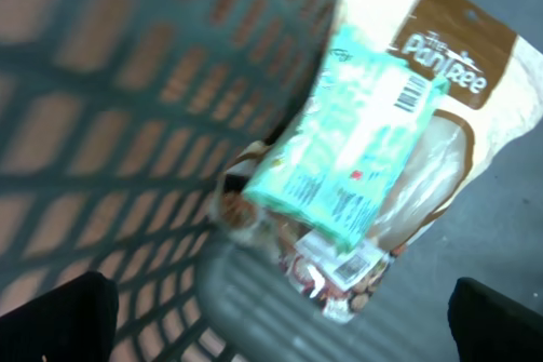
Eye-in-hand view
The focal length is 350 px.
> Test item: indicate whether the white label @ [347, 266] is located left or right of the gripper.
It's right for the white label @ [347, 266].
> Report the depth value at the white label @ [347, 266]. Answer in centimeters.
Close to 23.6 centimeters.
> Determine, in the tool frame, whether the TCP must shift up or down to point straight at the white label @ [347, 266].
It's down in the gripper's frame.
